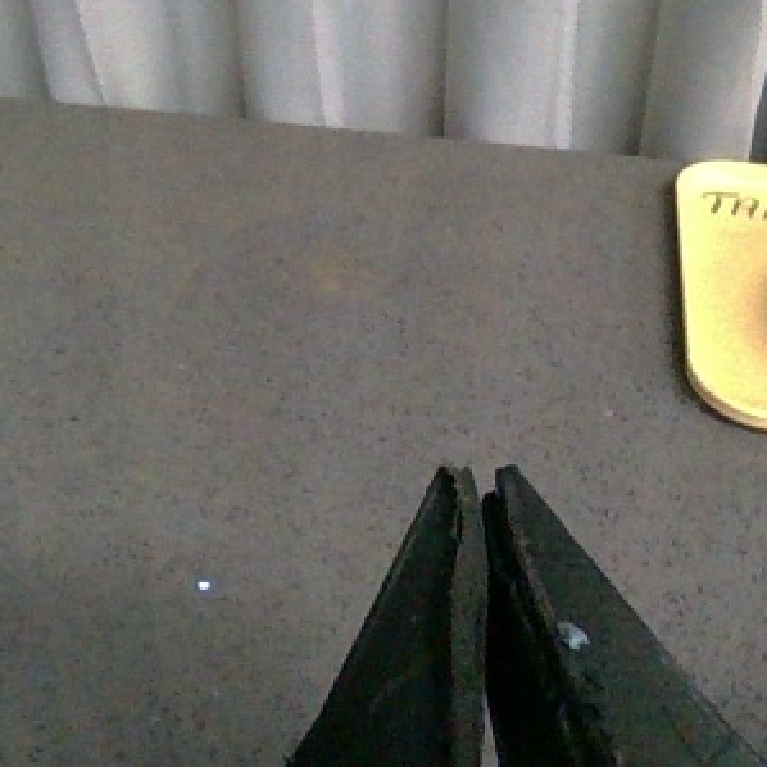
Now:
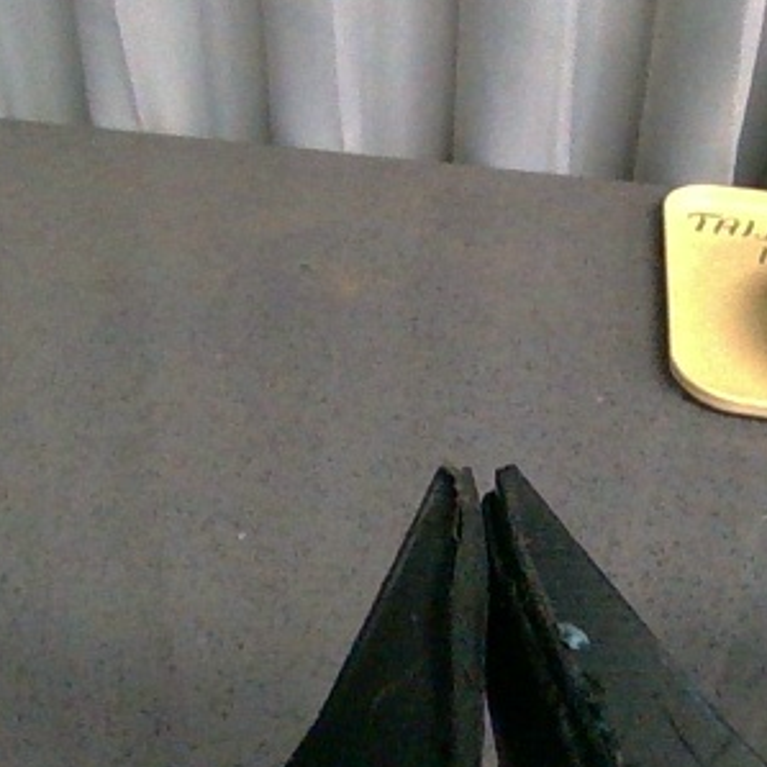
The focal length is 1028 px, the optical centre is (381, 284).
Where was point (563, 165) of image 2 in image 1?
[562, 139]
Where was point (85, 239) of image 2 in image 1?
[39, 231]
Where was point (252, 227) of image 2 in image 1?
[224, 214]
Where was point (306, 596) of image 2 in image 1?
[277, 658]
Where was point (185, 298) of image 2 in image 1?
[148, 298]
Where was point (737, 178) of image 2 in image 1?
[754, 152]
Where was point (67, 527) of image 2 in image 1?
[5, 574]
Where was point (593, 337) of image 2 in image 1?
[600, 339]
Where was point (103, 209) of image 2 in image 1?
[61, 195]
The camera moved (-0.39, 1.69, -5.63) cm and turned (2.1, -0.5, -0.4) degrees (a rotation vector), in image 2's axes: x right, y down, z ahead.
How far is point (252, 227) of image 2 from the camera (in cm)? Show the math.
In image 1: (224, 214)
Lens distortion: small
Without the rotation = (224, 214) rotated by (-2.1, 0.5, 0.4) degrees = (234, 251)
Parallax in y = 251 - 227 = 24 px
Pixels from centre = 251 - 284 = -33 px
Depth = (focal length * move down - pixels from centre * move ahead) / parallax = (1028 * 1.69 - (-33) * (-5.63)) / 24 = (1737.32 - 185.79) / 24 = 1551.53 / 24 = 64.6 cm
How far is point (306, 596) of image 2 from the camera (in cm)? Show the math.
In image 1: (277, 658)
Lens distortion: small
Without the rotation = (277, 658) rotated by (-2.1, 0.5, 0.4) degrees = (282, 700)
Parallax in y = 700 - 596 = 104 px
Pixels from centre = 700 - 284 = 416 px
Depth = (focal length * move down - pixels from centre * move ahead) / parallax = (1028 * 1.69 - 416 * (-5.63)) / 104 = (1737.32 - (-2342.08)) / 104 = 4079.4 / 104 = 39.2 cm
